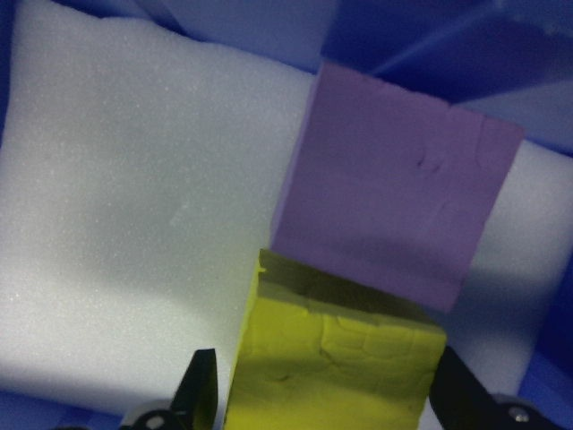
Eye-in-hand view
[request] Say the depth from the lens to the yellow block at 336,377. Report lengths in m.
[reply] approx. 0.131 metres
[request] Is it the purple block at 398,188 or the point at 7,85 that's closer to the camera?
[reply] the purple block at 398,188
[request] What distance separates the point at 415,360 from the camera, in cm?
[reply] approx. 13.0 centimetres
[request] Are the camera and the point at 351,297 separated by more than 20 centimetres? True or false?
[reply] false
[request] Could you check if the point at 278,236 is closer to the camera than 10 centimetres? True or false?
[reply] false
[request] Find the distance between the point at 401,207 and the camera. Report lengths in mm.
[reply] approx. 120 millimetres
